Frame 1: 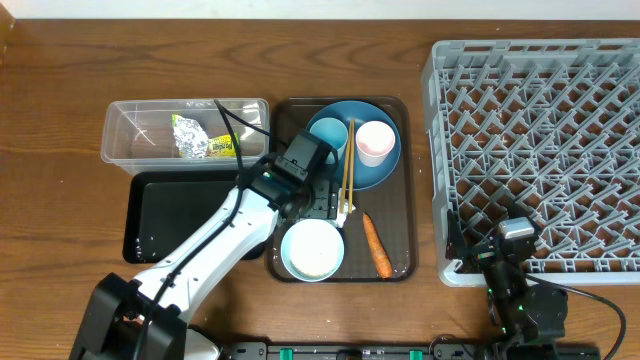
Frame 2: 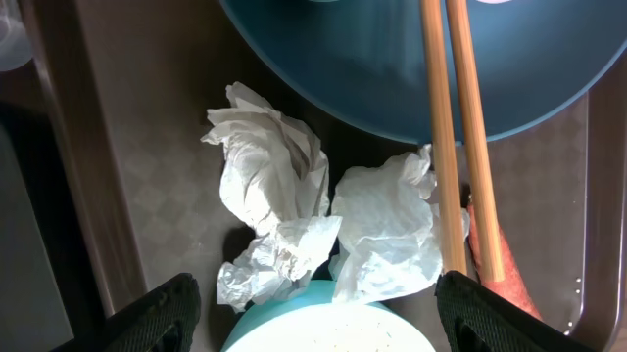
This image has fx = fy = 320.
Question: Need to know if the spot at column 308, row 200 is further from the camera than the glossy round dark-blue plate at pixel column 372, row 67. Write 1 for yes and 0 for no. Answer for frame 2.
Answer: 0

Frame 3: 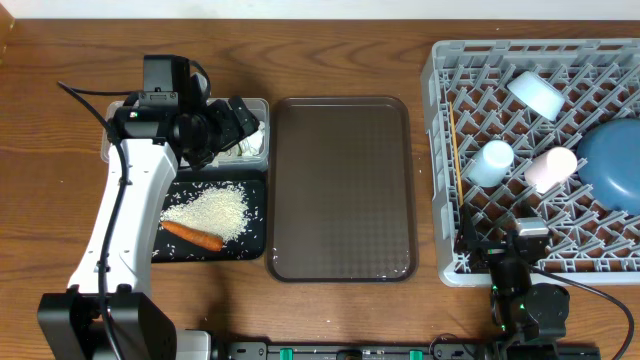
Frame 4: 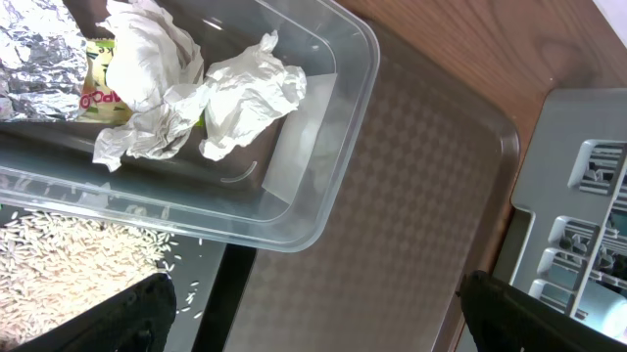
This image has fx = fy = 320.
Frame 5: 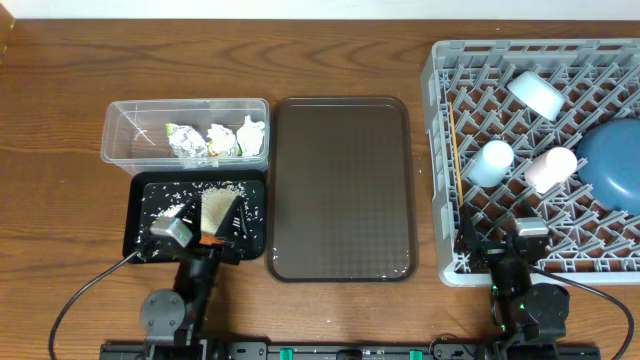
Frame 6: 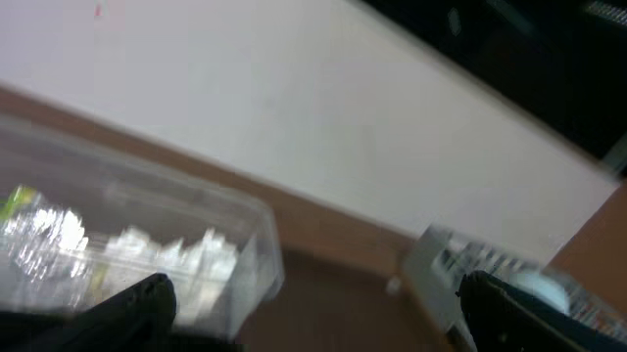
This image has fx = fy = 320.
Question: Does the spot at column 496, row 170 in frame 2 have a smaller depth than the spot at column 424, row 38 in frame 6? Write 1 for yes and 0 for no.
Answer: 1

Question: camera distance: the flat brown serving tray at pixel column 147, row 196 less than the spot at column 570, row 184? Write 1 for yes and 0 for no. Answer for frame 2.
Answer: 1

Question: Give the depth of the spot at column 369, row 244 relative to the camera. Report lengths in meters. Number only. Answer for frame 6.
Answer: 0.64

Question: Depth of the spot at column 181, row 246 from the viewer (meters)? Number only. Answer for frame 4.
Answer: 0.24

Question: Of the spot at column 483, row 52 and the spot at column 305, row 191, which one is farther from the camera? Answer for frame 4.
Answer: spot at column 483, row 52

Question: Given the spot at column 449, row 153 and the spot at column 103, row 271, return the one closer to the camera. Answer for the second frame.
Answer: spot at column 449, row 153

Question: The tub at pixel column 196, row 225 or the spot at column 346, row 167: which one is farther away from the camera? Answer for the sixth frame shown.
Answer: spot at column 346, row 167

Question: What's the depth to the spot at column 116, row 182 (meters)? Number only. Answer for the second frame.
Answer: 0.16

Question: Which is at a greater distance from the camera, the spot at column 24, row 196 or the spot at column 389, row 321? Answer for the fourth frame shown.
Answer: spot at column 389, row 321

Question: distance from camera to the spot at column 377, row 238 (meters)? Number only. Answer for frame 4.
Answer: 0.33

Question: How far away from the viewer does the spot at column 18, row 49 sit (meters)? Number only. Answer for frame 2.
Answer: 0.13

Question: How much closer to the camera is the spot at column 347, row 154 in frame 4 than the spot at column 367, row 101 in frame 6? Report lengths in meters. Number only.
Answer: 0.44

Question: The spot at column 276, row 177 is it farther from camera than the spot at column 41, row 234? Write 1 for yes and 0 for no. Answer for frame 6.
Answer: 1

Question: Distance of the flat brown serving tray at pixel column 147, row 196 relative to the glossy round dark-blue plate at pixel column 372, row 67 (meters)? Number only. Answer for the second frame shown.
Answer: 0.13

